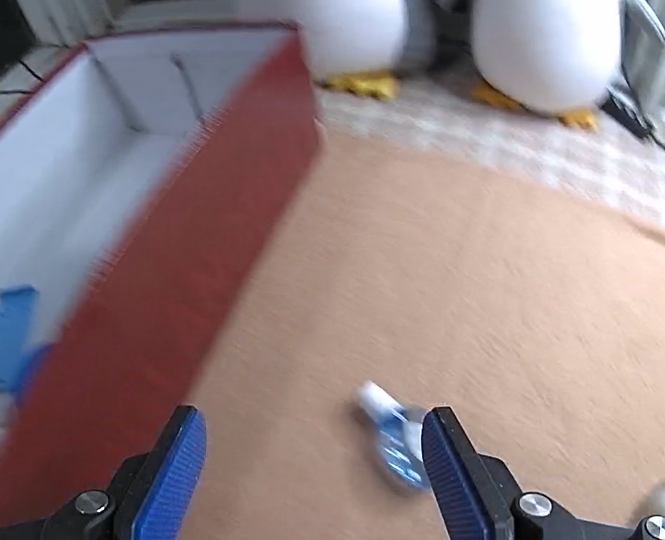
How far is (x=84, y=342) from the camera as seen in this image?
0.142m

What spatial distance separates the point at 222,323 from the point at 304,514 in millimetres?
110

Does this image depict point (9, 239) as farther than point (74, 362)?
Yes

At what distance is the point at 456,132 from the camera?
1.055 feet

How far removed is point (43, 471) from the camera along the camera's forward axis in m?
0.126

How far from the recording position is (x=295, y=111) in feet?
0.842

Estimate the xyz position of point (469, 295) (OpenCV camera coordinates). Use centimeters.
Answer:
(7.6, 1.3, 24.1)

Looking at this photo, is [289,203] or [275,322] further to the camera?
[289,203]

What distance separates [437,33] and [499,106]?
81 millimetres

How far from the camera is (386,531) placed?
17.7 centimetres

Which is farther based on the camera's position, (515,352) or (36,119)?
(36,119)

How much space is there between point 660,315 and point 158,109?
0.392 meters

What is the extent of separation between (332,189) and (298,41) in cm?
10.1

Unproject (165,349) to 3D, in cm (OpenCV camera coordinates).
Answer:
(-7.6, 3.6, 19.2)

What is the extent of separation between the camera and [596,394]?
0.200 meters

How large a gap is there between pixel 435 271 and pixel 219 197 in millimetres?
126

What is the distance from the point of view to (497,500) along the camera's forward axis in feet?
0.239

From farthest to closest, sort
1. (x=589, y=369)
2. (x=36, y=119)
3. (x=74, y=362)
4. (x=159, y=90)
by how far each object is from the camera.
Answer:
1. (x=159, y=90)
2. (x=36, y=119)
3. (x=589, y=369)
4. (x=74, y=362)

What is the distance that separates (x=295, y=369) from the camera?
0.745 feet

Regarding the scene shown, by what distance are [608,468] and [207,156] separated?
24.3cm

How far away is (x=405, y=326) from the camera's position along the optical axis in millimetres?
235

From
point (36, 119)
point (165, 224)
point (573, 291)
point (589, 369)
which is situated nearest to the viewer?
point (165, 224)

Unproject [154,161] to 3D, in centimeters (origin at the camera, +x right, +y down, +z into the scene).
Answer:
(-14.1, -8.9, 33.5)
